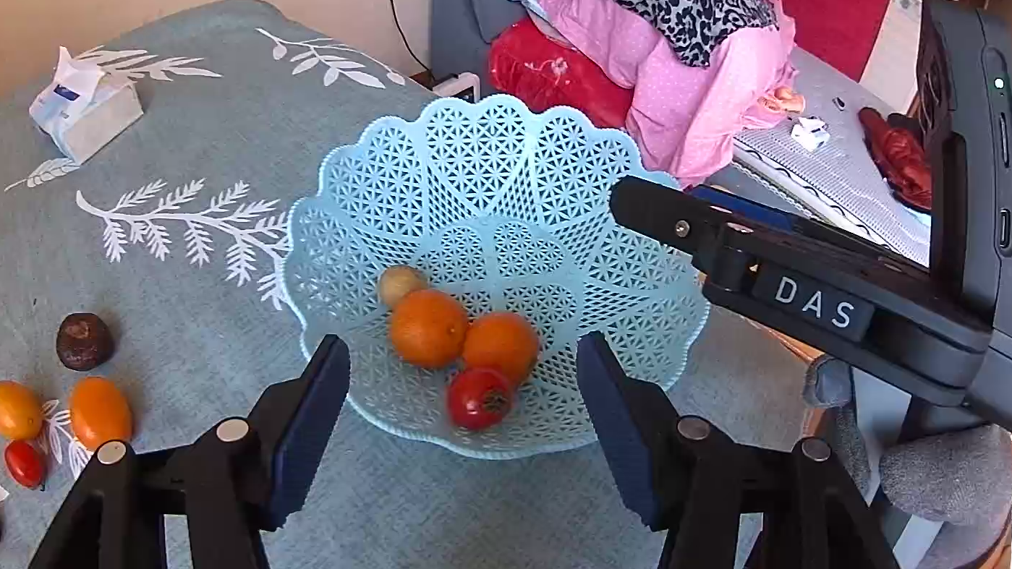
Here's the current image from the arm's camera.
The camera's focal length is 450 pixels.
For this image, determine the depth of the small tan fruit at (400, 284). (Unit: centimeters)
23.1cm
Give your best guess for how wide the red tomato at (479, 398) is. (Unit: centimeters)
2.8cm
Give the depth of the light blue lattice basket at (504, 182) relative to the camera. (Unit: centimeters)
29.5cm
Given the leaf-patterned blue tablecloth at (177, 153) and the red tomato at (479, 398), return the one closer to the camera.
the red tomato
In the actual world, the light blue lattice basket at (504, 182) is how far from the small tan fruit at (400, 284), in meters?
0.106m
